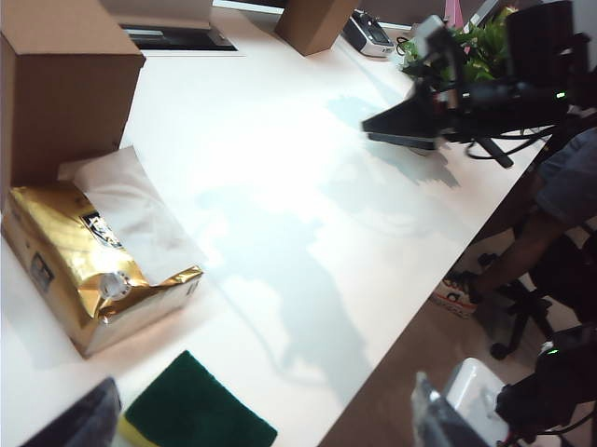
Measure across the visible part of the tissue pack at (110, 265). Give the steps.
Physical size ≈ 14.0 cm
Opposite edges: (55, 181), (148, 323)
Apparent size = sqrt((148 - 55)^2 + (323 - 181)^2) = 170 px
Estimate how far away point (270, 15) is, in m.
1.041
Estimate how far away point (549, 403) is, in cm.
47.4
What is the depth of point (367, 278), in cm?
57.4
